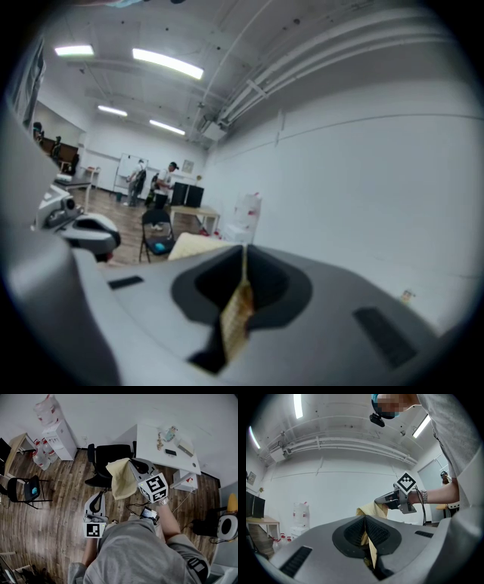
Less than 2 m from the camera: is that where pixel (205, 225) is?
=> No.
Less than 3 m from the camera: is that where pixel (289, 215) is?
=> Yes.
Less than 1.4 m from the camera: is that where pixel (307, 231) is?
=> Yes.
